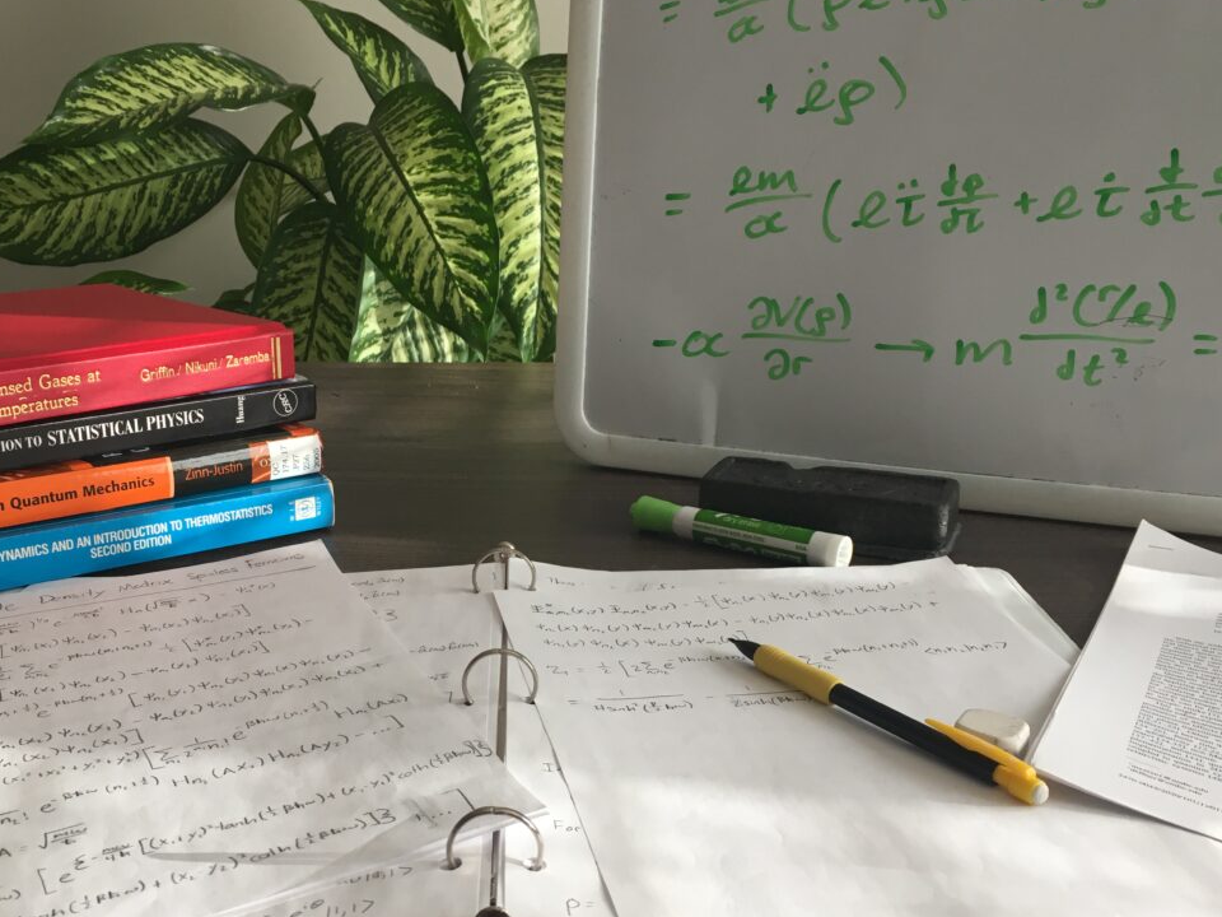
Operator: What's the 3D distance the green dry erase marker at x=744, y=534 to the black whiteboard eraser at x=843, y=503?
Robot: 0.056 m
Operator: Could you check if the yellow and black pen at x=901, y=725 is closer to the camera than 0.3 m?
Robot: no
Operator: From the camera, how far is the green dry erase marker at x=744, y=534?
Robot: 0.862 m
